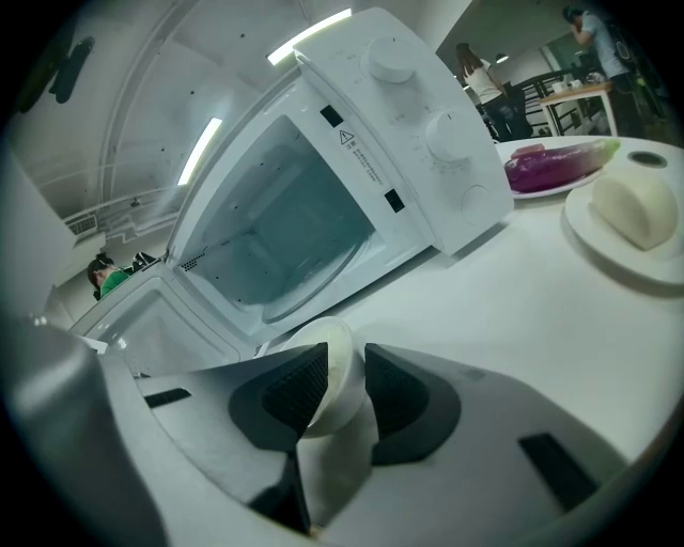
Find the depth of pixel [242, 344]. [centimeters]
23.8 cm.
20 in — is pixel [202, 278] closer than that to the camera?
Yes.
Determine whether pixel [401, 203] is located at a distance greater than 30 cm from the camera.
No.
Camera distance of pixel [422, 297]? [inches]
6.0 in.
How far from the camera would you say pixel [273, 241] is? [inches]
17.6 in.
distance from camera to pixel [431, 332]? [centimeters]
12.0 cm.
